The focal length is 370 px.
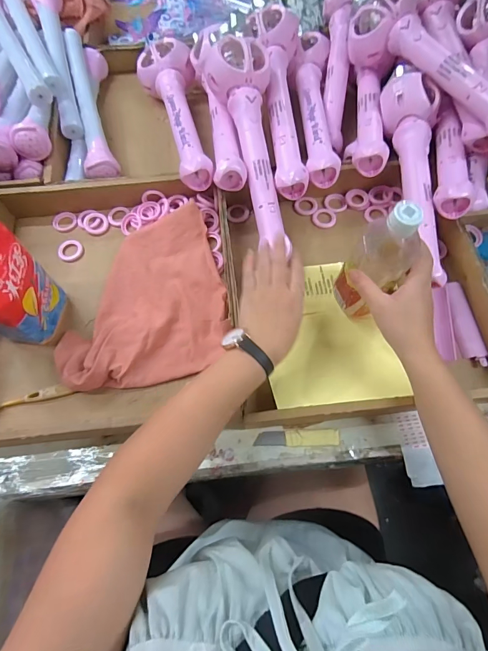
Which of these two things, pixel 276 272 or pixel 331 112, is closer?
pixel 276 272

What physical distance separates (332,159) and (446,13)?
303 mm

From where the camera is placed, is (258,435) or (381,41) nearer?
(258,435)

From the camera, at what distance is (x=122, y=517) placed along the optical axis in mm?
287

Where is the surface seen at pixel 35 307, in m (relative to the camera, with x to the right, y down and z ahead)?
(-0.260, -0.022, 0.457)

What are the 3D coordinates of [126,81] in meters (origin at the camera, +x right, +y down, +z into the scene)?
(-0.230, -0.480, 0.723)

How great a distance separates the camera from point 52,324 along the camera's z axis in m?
0.50

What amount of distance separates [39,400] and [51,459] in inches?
2.98

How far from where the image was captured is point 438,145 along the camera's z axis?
555 millimetres

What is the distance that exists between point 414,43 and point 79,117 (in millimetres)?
531

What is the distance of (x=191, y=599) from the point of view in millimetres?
258

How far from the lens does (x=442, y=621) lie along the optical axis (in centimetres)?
24.6

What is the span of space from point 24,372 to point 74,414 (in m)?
0.10

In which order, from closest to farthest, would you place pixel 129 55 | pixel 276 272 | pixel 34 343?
pixel 276 272
pixel 34 343
pixel 129 55

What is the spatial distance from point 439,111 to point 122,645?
74.5 centimetres

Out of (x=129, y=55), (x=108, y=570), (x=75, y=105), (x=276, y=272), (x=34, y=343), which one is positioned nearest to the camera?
(x=108, y=570)

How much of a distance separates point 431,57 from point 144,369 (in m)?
0.60

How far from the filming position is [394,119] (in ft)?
1.84

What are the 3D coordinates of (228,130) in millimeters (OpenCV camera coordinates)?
(-23, -293, 554)

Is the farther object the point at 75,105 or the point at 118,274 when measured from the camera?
the point at 75,105

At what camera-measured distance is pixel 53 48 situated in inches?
24.71

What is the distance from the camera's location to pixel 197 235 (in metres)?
0.56

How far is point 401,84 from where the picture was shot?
541mm
